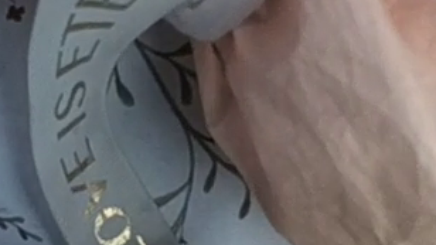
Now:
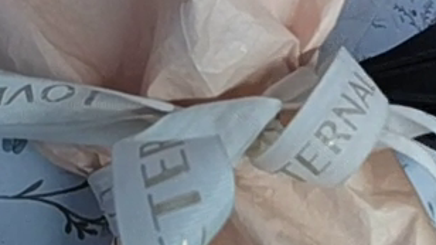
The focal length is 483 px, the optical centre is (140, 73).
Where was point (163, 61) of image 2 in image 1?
out of view
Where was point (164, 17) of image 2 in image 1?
out of view
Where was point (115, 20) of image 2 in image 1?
out of view
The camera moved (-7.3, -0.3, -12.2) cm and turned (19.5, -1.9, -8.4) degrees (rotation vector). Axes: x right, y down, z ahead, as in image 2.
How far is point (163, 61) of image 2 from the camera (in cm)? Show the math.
Match in image 1: out of view, so can't triangulate
Estimated depth ≈ 13.7 cm
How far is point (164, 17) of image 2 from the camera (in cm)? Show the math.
Match in image 1: out of view, so can't triangulate
Estimated depth ≈ 13.6 cm
